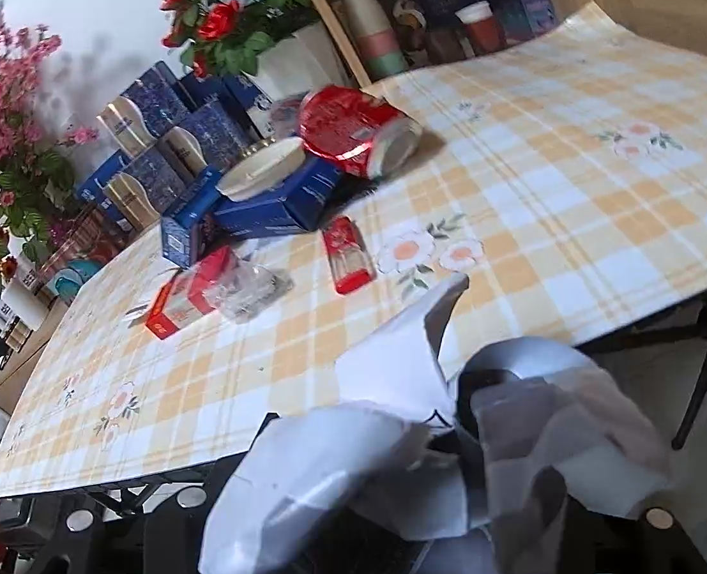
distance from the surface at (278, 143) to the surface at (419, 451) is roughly 37.3 centimetres
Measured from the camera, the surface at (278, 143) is 38.1 centimetres away.
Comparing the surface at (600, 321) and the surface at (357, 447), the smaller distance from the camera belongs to the surface at (357, 447).
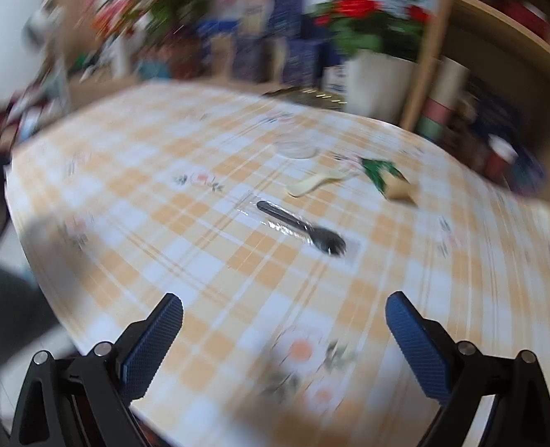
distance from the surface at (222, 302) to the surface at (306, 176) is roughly 20.0 centimetres
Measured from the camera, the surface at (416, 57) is 38.6 centimetres away.
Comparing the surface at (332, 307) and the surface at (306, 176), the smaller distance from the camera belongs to the surface at (332, 307).
